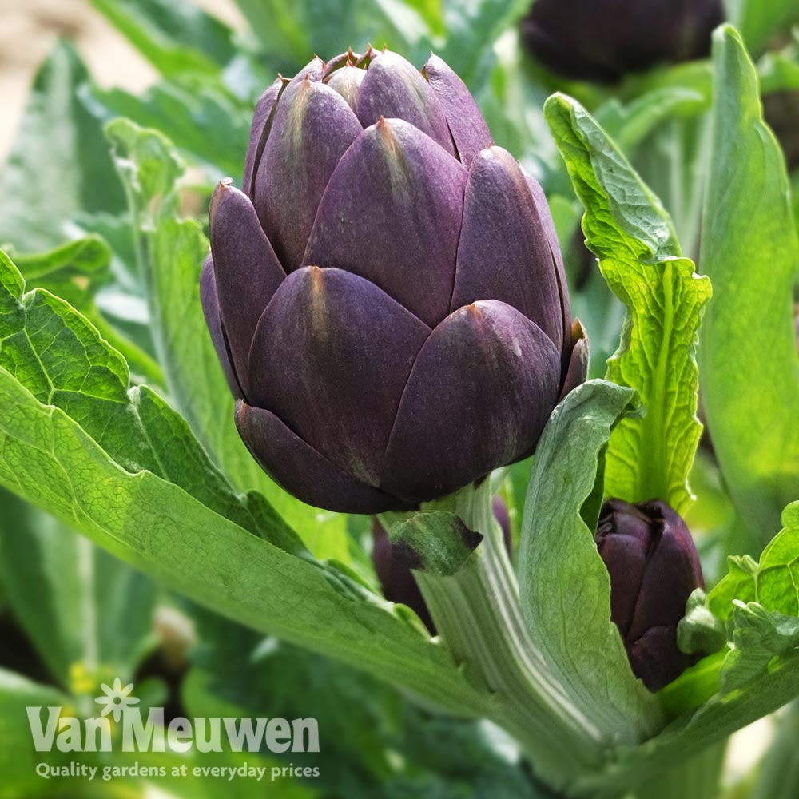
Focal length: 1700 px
A gripper closing on the artichoke at pixel column 387, row 289 needs an opening of about 8 cm.
In this image, the depth of the veined green leaf at pixel column 191, row 333 is roughly 47 cm.
The distance of the veined green leaf at pixel column 191, row 333 from the artichoke at pixel column 387, row 289 is about 12 cm.
